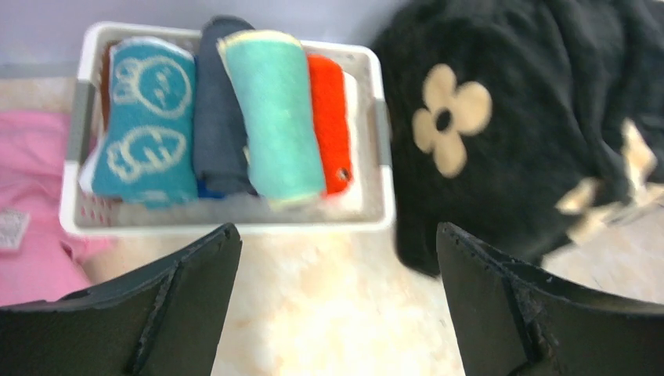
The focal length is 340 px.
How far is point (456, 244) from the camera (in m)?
0.126
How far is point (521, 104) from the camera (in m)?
0.311
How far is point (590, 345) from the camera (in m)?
0.059
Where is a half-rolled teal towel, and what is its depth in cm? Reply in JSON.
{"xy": [261, 54], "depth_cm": 25.5}
